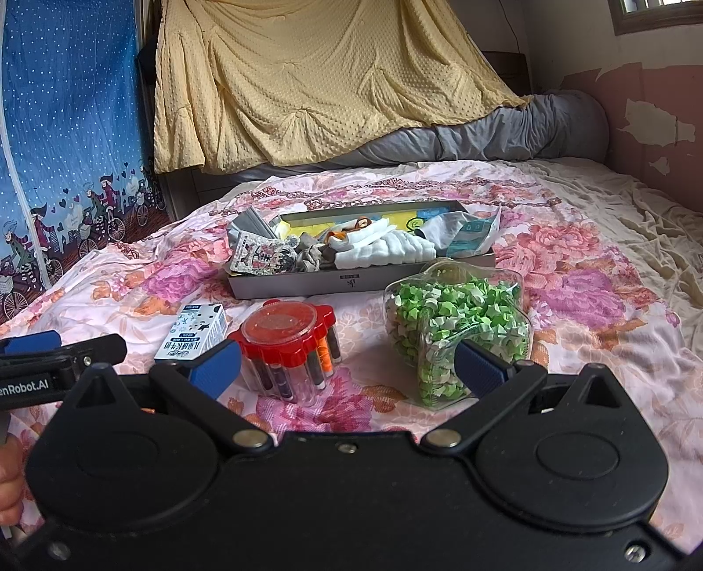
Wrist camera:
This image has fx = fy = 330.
Camera-wise, pixel <306, 53> or pixel <632, 224>, which is closer?
Answer:
pixel <632, 224>
Find the distance between pixel <549, 66> and the camera. [cm] Digits only.
Answer:
113.3
Let me check the distance from pixel <632, 224> to pixel <306, 53>. [cm] Digits only.
Answer:
138.5
How much distance separates the camera from pixel <285, 356> (cm)? Digits only.
Answer:
22.7
